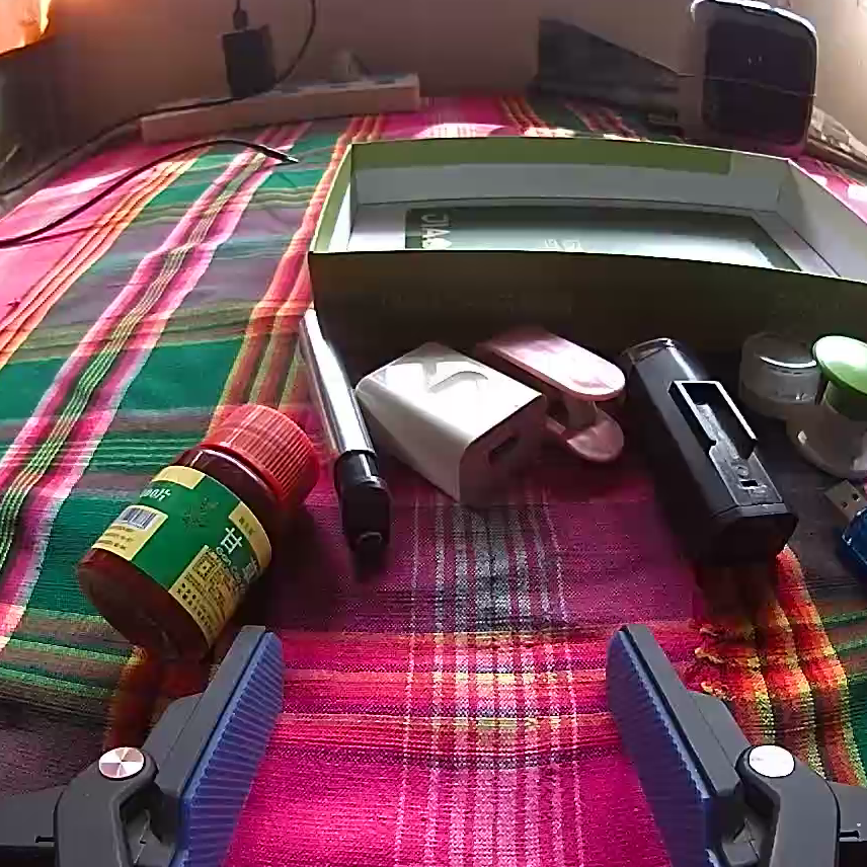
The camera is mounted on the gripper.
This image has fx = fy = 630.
Operator: Asked which side of the red cap at (254,431) the white charger at (452,417) is on, which answer would be a lie, left or right?
Robot: left
Operator: If the image were mirrored left-to-right, which side would the green-topped knob at (862,381) be on relative to the white charger at (452,417), left or right?
Robot: left
Operator: If a detector's box for the pink clip at (558,368) landed squarely on the red cap at (254,431), is the box displaced to the left or right of where it belongs?
Robot: left
